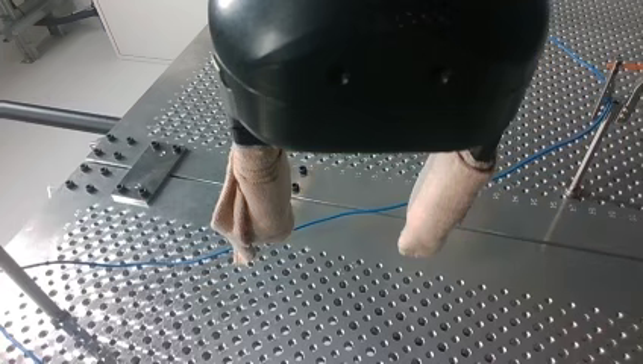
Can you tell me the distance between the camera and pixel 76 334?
43.3 centimetres

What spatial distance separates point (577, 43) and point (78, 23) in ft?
7.58

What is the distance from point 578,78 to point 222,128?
20.25 inches

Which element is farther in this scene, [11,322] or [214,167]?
[214,167]

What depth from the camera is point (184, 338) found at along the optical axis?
429mm

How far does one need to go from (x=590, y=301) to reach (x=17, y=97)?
213.4 centimetres

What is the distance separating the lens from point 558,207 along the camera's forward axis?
50.7 cm

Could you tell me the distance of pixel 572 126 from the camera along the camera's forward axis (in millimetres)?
597

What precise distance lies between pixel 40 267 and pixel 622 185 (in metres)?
0.64

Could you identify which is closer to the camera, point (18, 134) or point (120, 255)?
point (120, 255)

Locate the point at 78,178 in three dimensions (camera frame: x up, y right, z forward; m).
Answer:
(0.023, -0.310, 0.576)

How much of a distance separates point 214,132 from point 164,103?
110 mm

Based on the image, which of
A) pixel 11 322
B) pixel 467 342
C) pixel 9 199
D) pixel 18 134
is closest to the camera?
pixel 467 342

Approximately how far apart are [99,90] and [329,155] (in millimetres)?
1628

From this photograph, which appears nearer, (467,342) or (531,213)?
(467,342)

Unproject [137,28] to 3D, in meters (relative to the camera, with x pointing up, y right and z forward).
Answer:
(0.689, -0.776, 1.894)

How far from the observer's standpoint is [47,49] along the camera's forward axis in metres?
2.12

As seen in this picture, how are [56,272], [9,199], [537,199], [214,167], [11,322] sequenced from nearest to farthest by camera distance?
1. [11,322]
2. [56,272]
3. [537,199]
4. [214,167]
5. [9,199]

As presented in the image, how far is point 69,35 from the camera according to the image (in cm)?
218.6

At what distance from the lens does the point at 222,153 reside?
59.6cm

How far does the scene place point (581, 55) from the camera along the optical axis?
70.7 cm

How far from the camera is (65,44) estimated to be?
213.5 centimetres

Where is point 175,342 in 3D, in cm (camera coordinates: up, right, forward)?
(-13.3, -13.9, 42.3)
